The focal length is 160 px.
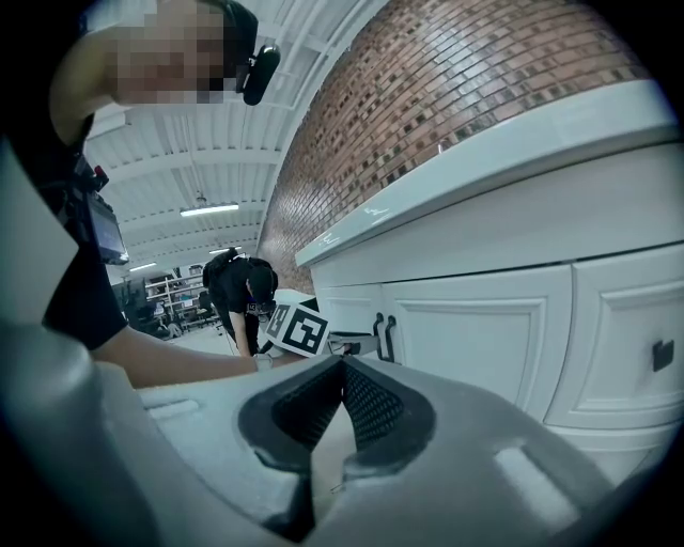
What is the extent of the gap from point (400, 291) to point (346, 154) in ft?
3.601

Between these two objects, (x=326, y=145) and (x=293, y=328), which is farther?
(x=326, y=145)

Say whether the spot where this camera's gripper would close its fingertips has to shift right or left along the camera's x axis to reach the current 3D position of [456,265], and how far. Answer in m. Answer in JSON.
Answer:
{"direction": "right", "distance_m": 0.159}

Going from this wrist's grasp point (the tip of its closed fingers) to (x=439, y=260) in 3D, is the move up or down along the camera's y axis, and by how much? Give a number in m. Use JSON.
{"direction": "up", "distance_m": 0.074}

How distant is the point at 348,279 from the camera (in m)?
0.414

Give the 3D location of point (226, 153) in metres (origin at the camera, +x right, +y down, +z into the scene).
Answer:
(-1.805, -1.857, 1.797)

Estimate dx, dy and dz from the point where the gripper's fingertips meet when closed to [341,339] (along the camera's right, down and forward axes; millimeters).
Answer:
(2, 55, 153)

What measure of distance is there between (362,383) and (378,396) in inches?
0.54

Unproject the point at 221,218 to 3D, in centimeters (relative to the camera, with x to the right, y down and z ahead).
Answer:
(-336.9, -154.9, 370.3)

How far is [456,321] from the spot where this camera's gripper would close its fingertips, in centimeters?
19.6

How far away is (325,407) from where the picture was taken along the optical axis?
80 millimetres

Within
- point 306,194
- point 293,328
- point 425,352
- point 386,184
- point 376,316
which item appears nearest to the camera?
point 293,328

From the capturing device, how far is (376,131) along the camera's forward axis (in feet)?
2.403

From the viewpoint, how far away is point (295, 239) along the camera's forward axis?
6.706 feet

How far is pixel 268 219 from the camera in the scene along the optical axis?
328.2cm

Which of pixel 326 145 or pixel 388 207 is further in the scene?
pixel 326 145

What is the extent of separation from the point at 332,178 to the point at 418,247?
3.806 feet

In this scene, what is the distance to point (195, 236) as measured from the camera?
12.775 feet

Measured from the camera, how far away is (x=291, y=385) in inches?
2.58

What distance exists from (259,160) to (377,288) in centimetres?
291.4

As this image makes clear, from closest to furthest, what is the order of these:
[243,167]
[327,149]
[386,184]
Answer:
1. [386,184]
2. [327,149]
3. [243,167]

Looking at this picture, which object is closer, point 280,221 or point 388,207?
point 388,207

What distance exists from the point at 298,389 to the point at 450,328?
0.236 metres

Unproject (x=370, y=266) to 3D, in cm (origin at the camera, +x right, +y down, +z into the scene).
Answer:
(5.5, -1.7, 33.9)

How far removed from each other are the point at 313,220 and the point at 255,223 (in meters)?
4.015

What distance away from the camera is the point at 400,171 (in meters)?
0.695

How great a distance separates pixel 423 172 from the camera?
0.164 metres
